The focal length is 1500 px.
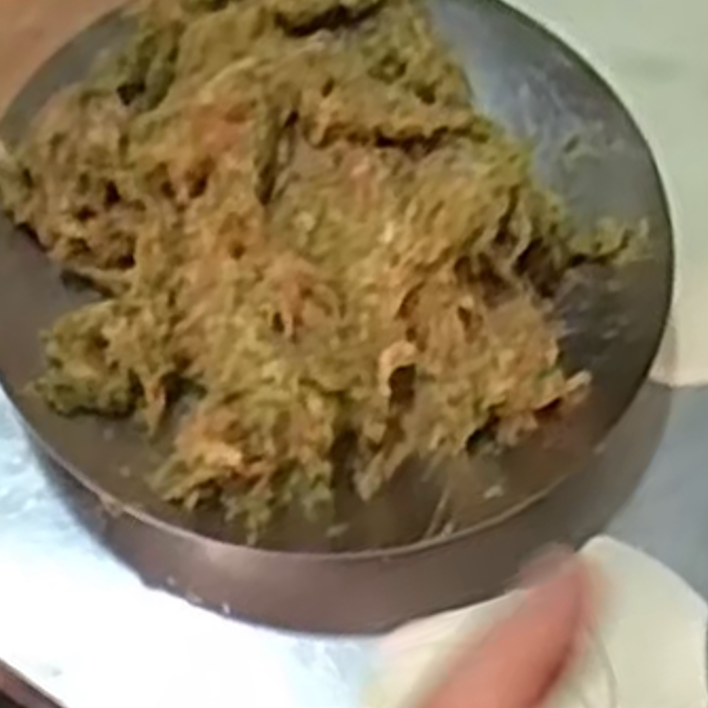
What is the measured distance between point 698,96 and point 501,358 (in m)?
0.156

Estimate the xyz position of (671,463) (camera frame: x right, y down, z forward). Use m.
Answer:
(0.107, 0.038, 0.511)

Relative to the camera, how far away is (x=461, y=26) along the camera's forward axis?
545mm

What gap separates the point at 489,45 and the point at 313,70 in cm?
10.4

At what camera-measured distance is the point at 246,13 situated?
493 mm

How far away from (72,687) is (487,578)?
138 mm

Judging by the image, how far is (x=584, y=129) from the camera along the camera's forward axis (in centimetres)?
52.8

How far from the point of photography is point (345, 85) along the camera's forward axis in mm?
454

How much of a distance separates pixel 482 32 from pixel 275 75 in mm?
116

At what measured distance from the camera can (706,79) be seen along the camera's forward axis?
0.569m

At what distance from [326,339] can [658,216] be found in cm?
12.1

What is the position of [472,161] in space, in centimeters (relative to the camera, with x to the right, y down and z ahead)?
(3.3, -5.4, 44.2)

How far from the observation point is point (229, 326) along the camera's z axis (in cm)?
47.1

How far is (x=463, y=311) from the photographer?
464 millimetres

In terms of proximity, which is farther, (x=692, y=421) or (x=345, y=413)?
(x=692, y=421)

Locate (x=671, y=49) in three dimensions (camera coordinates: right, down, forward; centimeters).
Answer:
(11.6, -11.0, 57.8)

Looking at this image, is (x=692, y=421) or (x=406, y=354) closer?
(x=406, y=354)

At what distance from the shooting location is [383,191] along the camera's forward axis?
0.451 meters

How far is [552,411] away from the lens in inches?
19.01

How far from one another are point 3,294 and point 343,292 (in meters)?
0.111
